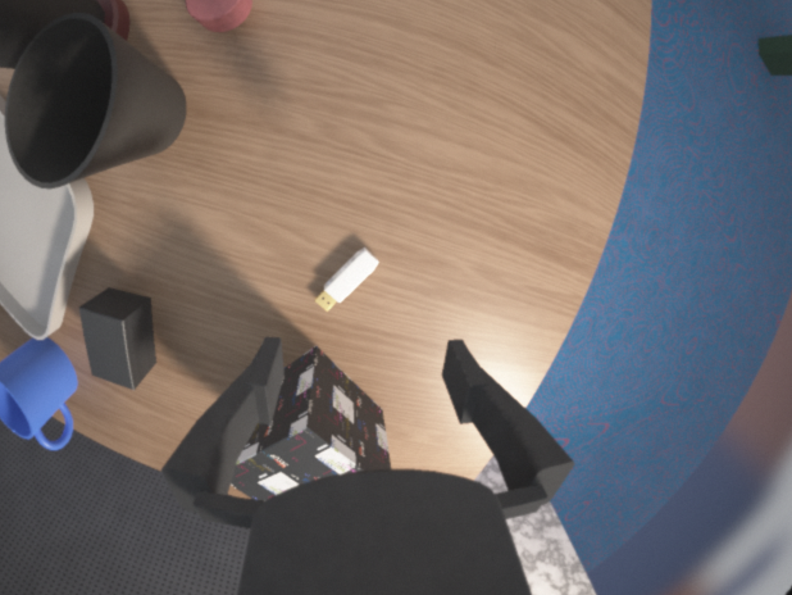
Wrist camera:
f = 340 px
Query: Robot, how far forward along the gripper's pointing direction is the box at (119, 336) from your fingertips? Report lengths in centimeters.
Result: 5.3 centimeters
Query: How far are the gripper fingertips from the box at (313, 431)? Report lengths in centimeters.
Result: 6.4 centimeters
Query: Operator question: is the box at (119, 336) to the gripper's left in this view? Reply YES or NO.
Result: YES
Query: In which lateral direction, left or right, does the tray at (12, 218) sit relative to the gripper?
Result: Left
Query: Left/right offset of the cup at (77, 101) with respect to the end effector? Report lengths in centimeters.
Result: 18.6 centimeters to the left
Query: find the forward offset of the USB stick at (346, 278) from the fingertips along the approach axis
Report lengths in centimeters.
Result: 9.1 centimeters
